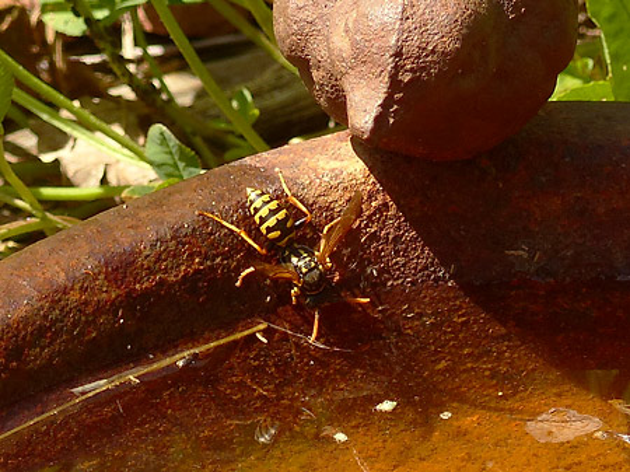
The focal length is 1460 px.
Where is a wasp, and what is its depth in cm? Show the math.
Pixel: (289, 250)
Opposite edges: (247, 188), (352, 301)
Apparent size = √((352 − 247)² + (301 − 188)²) = 154 px
Actual size ≈ 1.7 cm
Distance = focal length × actual size ÷ apparent size = 1460 × 1.7 ÷ 154 = 16.1 cm
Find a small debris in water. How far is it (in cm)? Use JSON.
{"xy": [562, 425], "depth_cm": 15.0}
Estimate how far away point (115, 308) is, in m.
0.152
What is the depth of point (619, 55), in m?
0.193
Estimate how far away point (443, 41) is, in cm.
14.0
